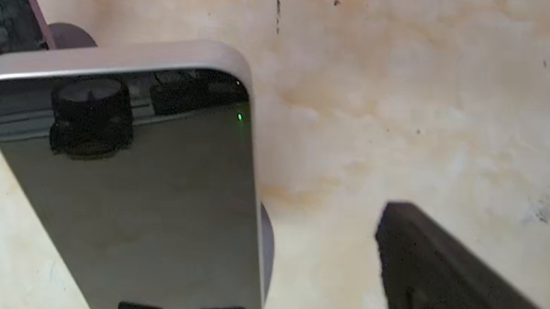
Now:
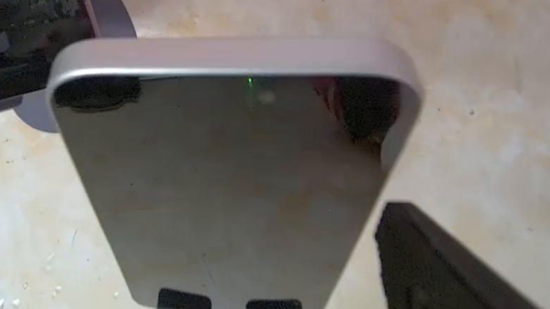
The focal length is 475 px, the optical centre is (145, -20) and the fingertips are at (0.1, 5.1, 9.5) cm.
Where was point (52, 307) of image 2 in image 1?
out of view
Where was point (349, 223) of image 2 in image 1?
[273, 232]
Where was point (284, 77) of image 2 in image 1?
[155, 73]
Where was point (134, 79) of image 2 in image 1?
[46, 82]
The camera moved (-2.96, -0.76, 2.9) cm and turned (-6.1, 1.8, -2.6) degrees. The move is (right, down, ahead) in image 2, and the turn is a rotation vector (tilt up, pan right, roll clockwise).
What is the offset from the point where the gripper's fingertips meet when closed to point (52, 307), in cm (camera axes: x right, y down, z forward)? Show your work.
Match in image 1: out of view, so can't triangulate
Depth by eye ≈ 24.4 cm
Right of the camera ≈ -4.8 cm
Down from the camera ≈ 15.7 cm
From the fingertips = (right, down, depth) - fingertips = (-4.8, 15.7, 24.4) - (0.1, 5.1, 9.5) = (-4.9, 10.6, 14.9) cm
If I closed now, would that point be between the fingertips? no
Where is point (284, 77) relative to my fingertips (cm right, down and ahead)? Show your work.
Match in image 1: (155, 73)
Lens distortion: small
Without the rotation = (155, 73) rotated by (6.1, -1.8, 2.6) degrees = (137, 21)
Shift in x = 137 - 284 = -147 px
Pixels from centre = 137 - 145 = -8 px
Depth = (focal length × move right - pixels from centre × move ahead) / shift = (475 × (-2.96) - (-8) × 2.9) / (-147) = (-1406 - (-23.2)) / (-147) = -1382.8 / (-147) = 9.4 cm
Right of the camera = (x - centre x) × depth / focal length = (284 - 145) × 9.4 / 475 = 2.8 cm
Down from the camera = (y - centre y) × depth / focal length = (77 - (-20)) × 9.4 / 475 = 1.9 cm
From the fingertips = (right, down, depth) - fingertips = (2.8, 1.9, 9.4) - (0.1, 5.1, 9.5) = (2.7, -3.2, -0.1) cm
If I closed now, would that point be between the fingertips? no
